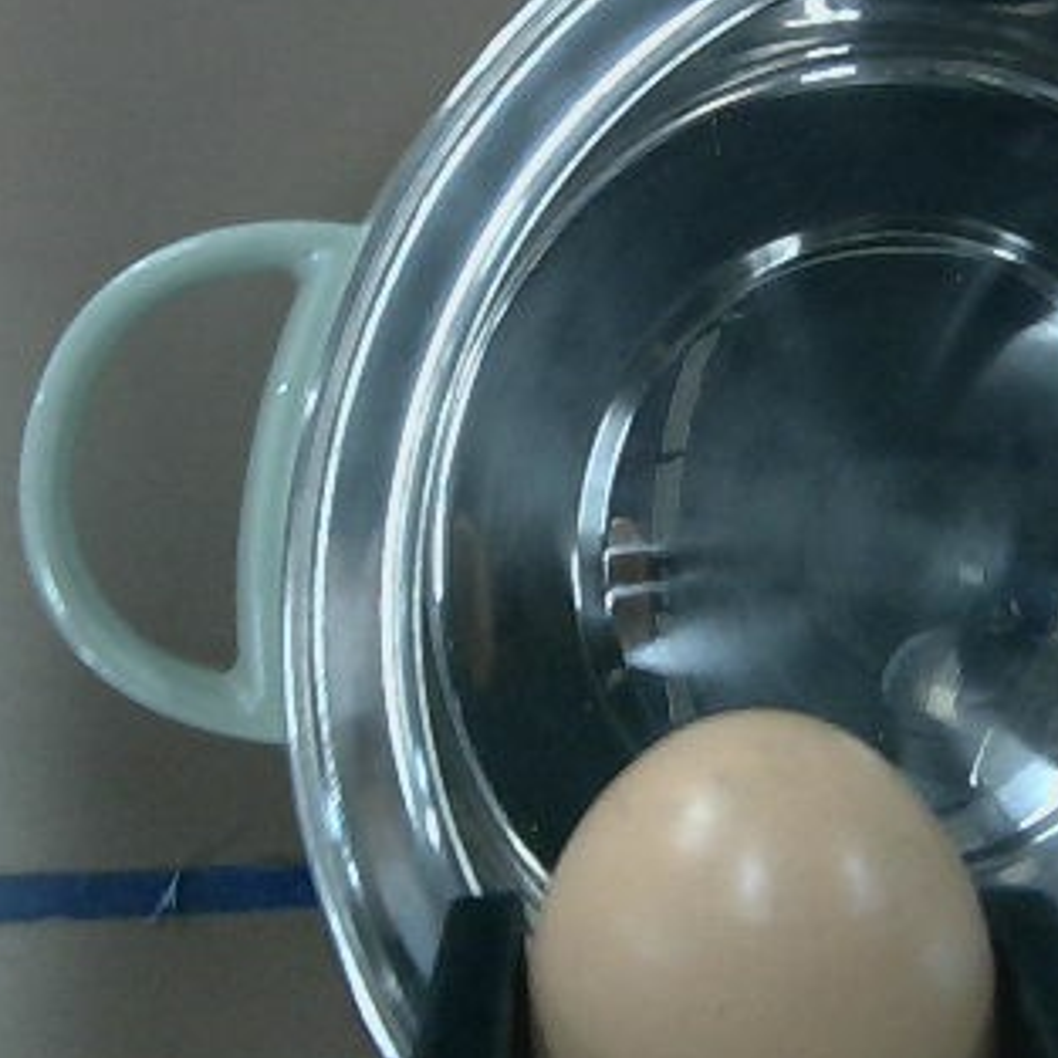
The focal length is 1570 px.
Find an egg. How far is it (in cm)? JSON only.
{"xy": [762, 981], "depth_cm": 13.1}
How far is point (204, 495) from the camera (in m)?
0.332
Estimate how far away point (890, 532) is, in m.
0.314
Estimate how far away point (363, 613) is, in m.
0.209
